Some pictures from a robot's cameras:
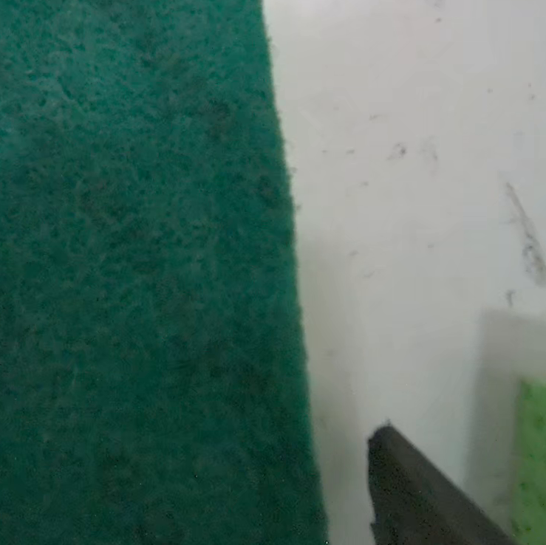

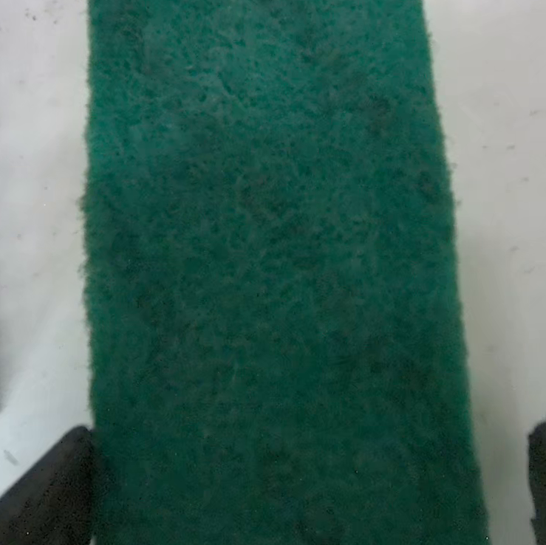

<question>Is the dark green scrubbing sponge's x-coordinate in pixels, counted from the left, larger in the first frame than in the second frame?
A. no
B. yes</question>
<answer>A</answer>
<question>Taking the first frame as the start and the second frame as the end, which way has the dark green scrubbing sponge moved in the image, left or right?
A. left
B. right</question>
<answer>B</answer>
